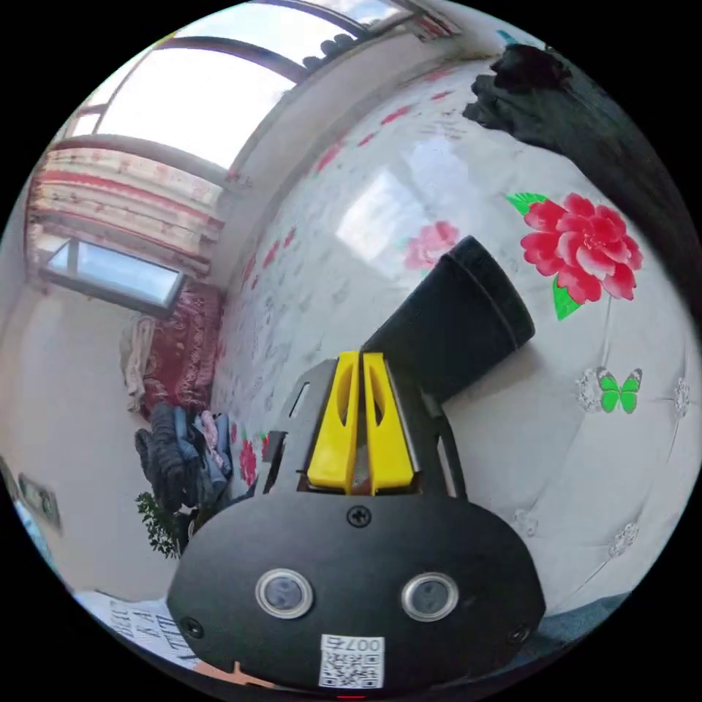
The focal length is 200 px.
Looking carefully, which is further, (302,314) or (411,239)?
(302,314)

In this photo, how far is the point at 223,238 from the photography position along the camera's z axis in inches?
41.07

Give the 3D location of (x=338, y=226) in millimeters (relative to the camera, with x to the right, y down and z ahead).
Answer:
(-29, -284, 395)

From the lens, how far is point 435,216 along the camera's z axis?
223 millimetres

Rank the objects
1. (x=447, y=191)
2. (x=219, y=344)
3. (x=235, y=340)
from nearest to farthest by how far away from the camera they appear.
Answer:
(x=447, y=191), (x=235, y=340), (x=219, y=344)

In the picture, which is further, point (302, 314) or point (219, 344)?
point (219, 344)

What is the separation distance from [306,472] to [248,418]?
56.6 cm

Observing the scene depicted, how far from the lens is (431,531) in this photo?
0.128 feet

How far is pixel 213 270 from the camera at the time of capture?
1.21 metres

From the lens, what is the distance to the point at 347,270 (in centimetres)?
33.1

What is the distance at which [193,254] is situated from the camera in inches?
40.50

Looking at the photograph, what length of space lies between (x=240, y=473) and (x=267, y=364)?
13.73 inches

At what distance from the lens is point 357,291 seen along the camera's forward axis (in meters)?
0.30

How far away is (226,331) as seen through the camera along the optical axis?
1069 millimetres

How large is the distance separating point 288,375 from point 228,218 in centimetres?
121.5

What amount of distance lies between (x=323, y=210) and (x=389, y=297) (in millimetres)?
425

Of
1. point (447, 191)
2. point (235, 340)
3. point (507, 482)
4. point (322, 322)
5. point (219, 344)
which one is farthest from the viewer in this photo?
point (219, 344)

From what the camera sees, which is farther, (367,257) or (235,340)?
(235,340)

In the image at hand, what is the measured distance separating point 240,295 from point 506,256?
3.802 feet

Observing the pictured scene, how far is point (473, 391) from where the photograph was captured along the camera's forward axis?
0.523 ft

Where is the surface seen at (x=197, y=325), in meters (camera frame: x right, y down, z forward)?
(-1.090, -0.215, 1.186)

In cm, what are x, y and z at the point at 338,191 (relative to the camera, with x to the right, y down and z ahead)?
(-3.9, -45.1, 45.5)

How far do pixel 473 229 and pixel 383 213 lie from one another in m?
0.18
